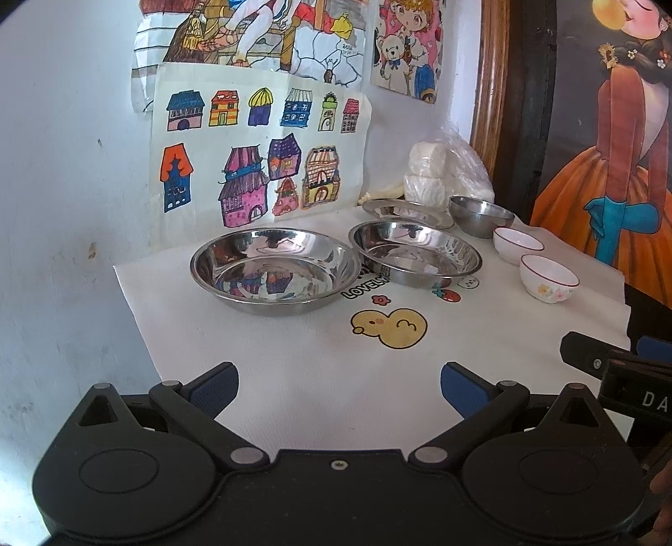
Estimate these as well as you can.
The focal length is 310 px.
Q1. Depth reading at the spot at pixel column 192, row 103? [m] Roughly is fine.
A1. 0.29 m.

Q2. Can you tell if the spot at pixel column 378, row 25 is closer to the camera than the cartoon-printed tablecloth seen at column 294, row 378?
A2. Nope.

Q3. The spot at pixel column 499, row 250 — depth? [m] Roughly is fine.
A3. 0.43 m.

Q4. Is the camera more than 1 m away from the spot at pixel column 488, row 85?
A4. Nope.

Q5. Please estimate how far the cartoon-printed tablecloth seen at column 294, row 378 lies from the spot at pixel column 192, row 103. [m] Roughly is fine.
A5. 0.32 m.

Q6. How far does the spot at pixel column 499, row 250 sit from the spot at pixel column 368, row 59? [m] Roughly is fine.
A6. 0.39 m.

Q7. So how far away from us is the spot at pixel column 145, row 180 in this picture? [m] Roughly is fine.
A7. 0.29 m.

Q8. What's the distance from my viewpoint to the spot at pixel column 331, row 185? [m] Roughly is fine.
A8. 0.51 m.

